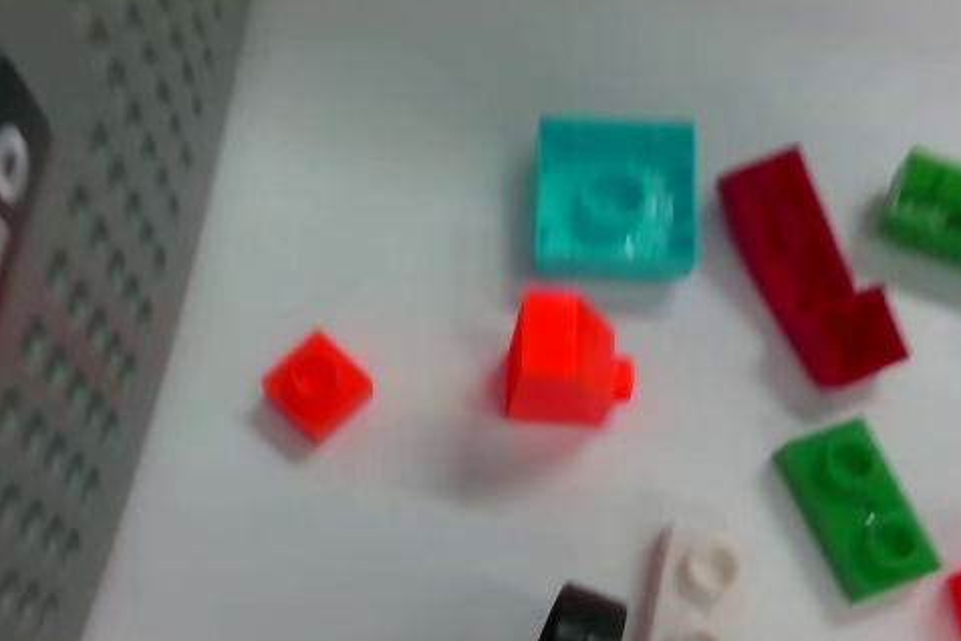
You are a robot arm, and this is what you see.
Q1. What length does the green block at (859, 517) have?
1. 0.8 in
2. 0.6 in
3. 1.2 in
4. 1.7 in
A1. 3

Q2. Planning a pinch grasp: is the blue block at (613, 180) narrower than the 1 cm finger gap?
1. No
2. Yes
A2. 1

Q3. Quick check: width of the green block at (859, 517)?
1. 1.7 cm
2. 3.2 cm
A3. 1

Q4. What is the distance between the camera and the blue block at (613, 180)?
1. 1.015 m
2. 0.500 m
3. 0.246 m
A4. 3

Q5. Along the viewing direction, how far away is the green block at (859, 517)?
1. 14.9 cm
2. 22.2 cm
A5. 2

